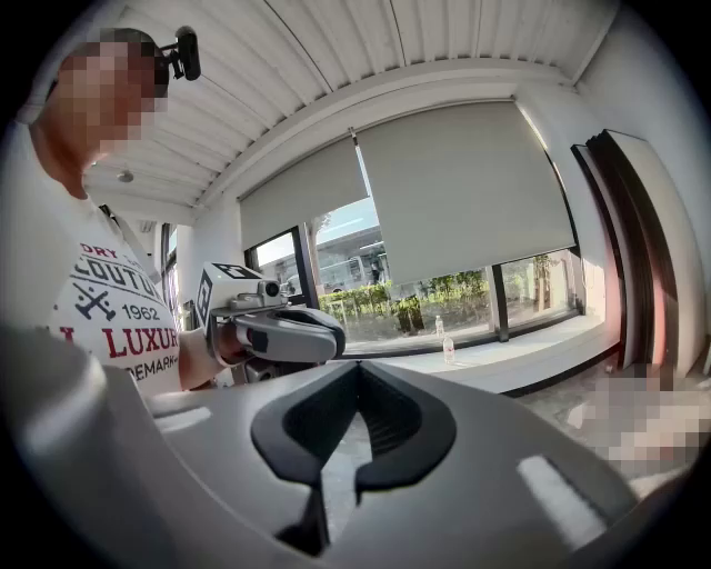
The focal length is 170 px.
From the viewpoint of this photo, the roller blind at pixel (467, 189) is 103.3cm away.
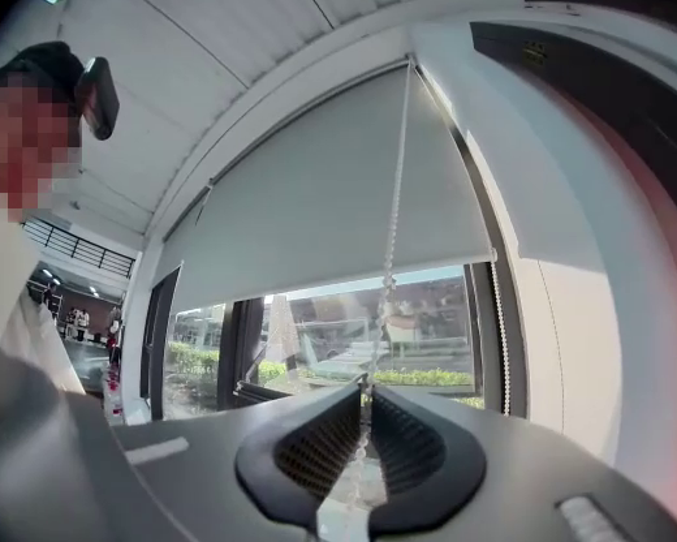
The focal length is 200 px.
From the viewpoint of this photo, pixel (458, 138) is 43.0cm away.
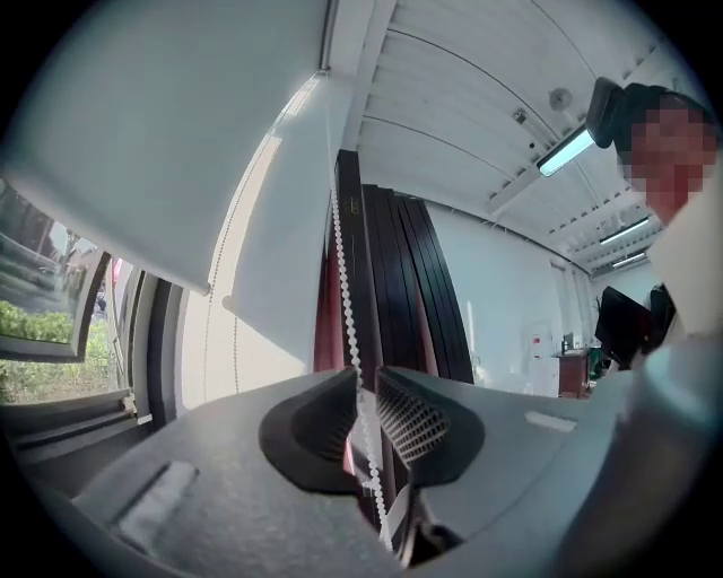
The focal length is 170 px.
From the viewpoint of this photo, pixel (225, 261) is 25.3cm away.
